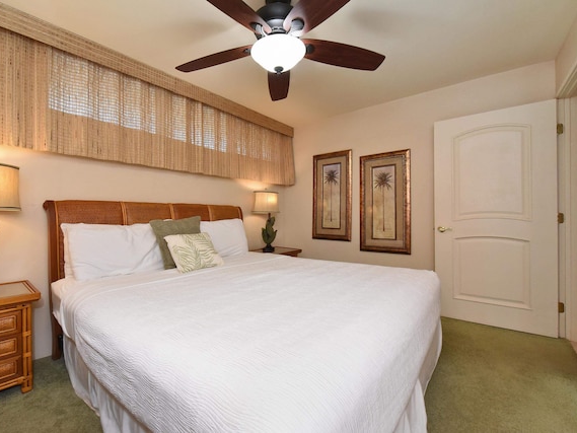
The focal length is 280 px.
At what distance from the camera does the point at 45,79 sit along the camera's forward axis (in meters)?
1.96

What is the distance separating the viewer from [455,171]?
2921mm

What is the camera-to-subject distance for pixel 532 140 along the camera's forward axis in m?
2.56

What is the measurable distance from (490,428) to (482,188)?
2.10m

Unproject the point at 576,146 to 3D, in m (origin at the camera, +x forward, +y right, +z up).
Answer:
(2.46, 2.45, 0.60)

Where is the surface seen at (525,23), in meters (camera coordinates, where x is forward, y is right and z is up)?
(2.06, 1.71, 1.39)

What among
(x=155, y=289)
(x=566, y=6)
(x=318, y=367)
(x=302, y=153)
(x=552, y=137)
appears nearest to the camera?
(x=318, y=367)

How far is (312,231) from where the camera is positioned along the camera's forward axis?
406 cm

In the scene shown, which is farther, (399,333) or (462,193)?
(462,193)

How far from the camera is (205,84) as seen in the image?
285cm

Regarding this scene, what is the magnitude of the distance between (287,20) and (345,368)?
5.50 ft

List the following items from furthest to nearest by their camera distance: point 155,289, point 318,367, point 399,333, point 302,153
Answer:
point 302,153, point 155,289, point 399,333, point 318,367

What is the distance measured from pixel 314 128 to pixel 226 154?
4.75ft

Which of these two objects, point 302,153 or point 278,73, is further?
point 302,153

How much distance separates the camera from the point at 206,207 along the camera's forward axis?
10.0 feet

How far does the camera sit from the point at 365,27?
6.69 ft

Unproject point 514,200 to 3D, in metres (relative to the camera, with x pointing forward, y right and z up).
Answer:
(2.65, 2.09, 0.15)

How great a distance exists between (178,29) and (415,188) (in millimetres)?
2784

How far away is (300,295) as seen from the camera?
4.78 ft

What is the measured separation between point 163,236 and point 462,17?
2725mm

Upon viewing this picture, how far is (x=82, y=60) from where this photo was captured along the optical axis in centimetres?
215

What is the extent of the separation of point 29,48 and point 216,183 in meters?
1.91

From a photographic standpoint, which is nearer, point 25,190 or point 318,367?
point 318,367
